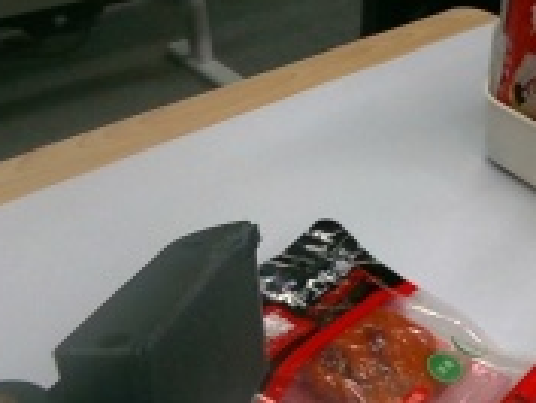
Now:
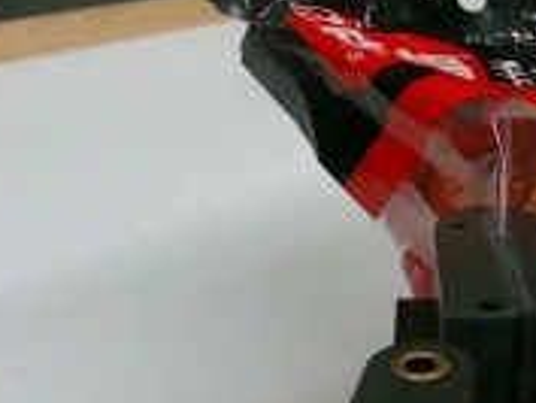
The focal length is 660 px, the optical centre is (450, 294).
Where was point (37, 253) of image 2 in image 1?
hidden
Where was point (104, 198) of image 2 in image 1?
hidden
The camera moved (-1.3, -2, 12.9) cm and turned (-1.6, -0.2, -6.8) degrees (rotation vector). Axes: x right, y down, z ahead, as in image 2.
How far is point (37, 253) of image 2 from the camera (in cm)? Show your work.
Same point in image 1: hidden, so can't triangulate
Depth ≈ 21.2 cm
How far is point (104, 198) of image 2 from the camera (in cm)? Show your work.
Same point in image 1: hidden, so can't triangulate
Depth ≈ 23.4 cm
